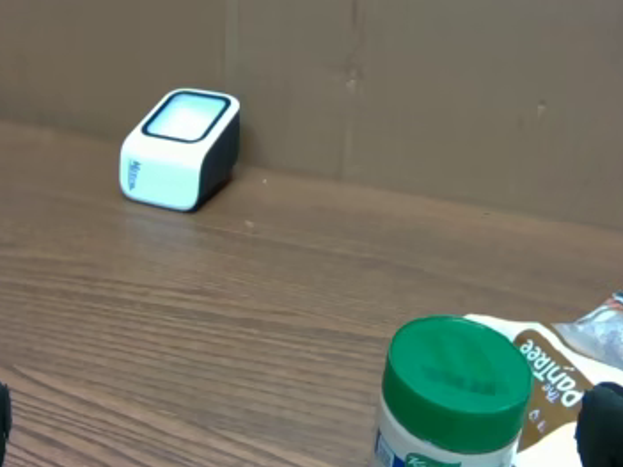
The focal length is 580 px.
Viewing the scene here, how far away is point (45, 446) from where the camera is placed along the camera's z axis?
0.31m

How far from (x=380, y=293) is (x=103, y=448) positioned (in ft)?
0.77

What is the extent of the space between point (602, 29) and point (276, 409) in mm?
441

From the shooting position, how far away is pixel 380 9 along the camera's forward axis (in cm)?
56.8

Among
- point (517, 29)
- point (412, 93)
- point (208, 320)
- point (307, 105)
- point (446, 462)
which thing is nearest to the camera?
point (446, 462)

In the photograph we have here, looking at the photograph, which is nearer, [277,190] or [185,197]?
[185,197]

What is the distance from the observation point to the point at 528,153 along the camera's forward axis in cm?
58.6

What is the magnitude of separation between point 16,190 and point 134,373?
320 mm

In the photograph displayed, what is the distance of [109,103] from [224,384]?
0.49 meters

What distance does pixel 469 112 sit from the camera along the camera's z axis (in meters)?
0.59

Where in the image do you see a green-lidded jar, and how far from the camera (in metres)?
(453, 414), 0.244 metres

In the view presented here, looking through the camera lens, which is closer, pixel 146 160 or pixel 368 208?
pixel 146 160

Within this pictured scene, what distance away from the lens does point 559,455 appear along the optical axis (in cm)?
30.9

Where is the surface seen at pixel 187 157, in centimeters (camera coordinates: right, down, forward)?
(-11.9, -7.3, 54.6)

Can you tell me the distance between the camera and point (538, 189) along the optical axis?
599 mm

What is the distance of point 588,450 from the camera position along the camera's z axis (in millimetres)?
96

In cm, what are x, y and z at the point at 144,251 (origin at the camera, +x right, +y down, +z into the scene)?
(-14.4, 1.5, 49.9)

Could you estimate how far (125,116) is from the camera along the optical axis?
2.396 ft
